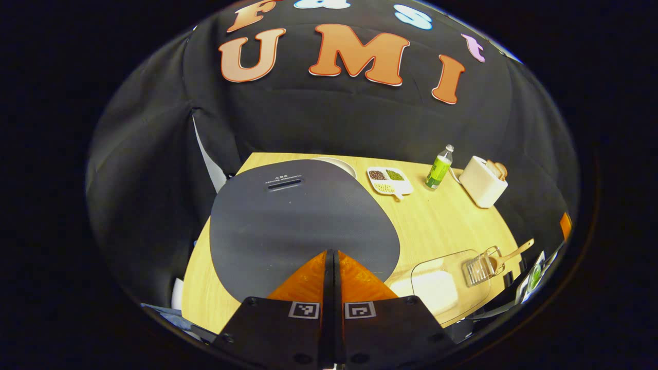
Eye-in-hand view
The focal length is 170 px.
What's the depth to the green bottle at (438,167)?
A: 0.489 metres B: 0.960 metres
A
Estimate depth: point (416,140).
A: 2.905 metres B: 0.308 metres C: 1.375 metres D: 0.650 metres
D
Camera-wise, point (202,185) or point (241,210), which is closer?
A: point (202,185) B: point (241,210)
B
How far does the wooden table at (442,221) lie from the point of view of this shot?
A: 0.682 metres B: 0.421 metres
B
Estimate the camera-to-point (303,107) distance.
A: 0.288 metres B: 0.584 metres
B
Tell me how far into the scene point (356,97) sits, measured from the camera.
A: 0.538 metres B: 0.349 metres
A
